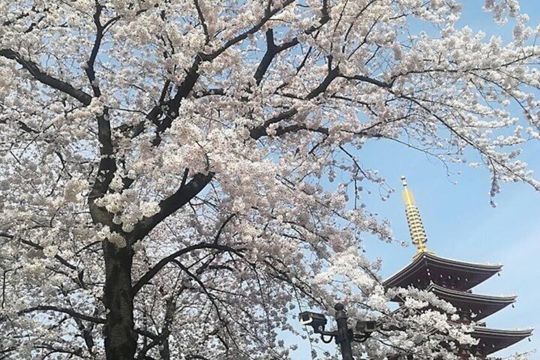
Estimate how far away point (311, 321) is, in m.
6.027
